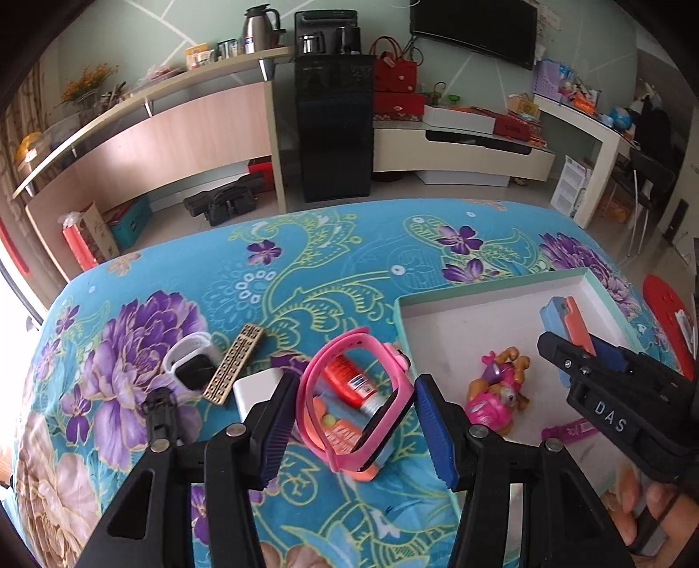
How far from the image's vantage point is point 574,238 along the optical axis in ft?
1.156

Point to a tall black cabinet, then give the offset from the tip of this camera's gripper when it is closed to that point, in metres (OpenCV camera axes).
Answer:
[333, 127], offset (-0.088, -0.807, 0.826)

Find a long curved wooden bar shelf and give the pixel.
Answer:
[144,94]

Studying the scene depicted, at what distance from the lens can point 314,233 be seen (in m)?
0.324

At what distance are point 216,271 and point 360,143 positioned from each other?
1.042m

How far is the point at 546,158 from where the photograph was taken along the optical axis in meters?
1.248

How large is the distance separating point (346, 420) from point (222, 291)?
0.635 feet

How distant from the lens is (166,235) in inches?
43.09

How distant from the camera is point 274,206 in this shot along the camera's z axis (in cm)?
116.1

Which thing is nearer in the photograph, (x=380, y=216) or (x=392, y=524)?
(x=392, y=524)

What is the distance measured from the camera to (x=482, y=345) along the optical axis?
9.02 inches

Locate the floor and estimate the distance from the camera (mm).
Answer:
[437,189], 1344 mm

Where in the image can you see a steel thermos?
(259, 26)

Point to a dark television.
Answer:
(473,26)

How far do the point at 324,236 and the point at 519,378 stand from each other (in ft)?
0.861

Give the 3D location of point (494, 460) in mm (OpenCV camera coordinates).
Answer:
(41, 45, 62)

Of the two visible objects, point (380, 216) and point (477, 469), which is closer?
point (477, 469)

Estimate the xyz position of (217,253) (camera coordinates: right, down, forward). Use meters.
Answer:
(-0.176, -0.070, 0.308)

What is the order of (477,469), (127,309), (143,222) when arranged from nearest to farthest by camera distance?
(477,469) → (127,309) → (143,222)

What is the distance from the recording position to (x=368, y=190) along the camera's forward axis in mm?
1231

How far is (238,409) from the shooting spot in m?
0.196

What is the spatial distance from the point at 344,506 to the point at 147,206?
1.812 m

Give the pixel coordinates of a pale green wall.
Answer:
[144,39]
